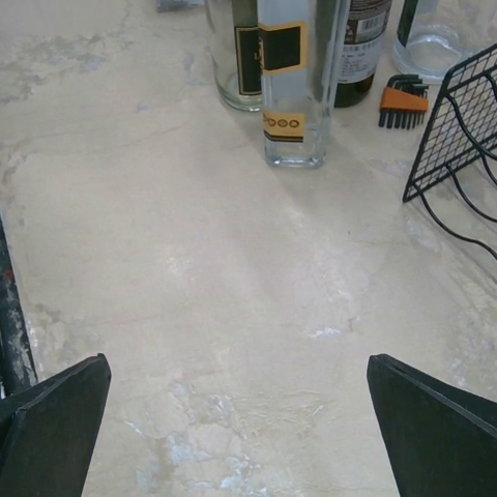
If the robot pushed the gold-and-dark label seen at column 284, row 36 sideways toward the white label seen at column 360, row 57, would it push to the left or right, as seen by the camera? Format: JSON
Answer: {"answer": "right"}
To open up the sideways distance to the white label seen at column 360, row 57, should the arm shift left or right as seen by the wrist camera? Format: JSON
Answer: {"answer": "left"}
